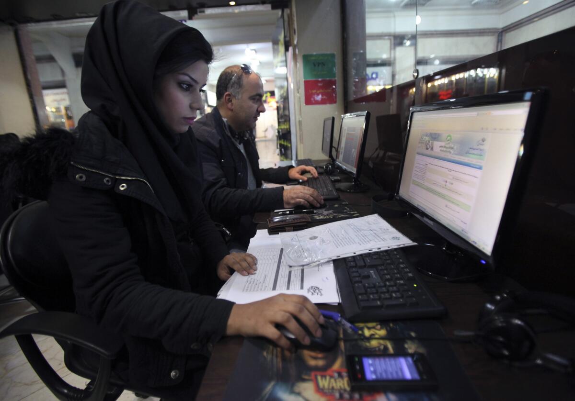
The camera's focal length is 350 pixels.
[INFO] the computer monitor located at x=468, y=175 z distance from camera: 0.64 m
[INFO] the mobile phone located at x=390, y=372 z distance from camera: 0.45 m
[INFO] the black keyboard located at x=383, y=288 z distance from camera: 0.59 m
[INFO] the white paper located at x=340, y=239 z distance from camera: 0.83 m
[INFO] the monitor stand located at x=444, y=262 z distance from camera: 0.72 m
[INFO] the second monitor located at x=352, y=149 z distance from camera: 1.55 m
